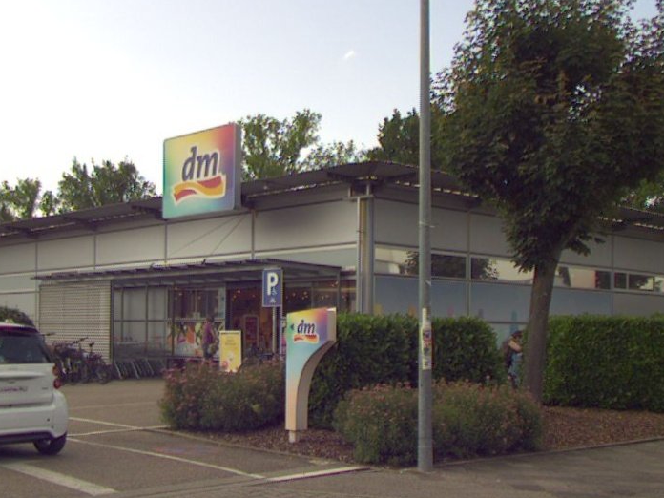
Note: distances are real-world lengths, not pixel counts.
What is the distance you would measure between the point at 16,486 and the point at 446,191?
16485mm

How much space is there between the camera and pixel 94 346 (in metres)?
25.3

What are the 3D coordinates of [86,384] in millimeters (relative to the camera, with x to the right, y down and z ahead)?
(-6085, 3227, 22767)

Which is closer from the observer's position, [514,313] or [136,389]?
[136,389]

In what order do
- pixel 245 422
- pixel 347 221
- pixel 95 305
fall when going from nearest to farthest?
1. pixel 245 422
2. pixel 347 221
3. pixel 95 305

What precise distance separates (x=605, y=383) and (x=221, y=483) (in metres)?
11.6

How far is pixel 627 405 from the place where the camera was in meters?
19.4

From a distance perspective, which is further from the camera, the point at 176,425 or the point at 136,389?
the point at 136,389

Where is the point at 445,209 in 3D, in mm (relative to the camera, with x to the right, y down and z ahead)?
(2686, -907, 23978)

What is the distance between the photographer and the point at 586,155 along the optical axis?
14.8 metres

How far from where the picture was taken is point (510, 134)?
15.5m

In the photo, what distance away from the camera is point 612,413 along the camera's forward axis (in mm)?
17752

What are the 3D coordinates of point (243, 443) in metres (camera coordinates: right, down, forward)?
(-1.15, 2.43, 12.12)

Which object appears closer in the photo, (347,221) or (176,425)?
(176,425)

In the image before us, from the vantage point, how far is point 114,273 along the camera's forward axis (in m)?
24.9

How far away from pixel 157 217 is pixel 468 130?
45.7 feet

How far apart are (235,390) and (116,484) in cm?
418

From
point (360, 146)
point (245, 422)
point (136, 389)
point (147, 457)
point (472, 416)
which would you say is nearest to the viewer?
point (147, 457)

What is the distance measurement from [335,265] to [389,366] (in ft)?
28.2

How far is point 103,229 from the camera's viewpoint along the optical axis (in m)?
29.4

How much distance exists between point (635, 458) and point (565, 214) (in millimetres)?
4242

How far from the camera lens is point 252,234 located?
967 inches

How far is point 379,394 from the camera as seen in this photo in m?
11.1
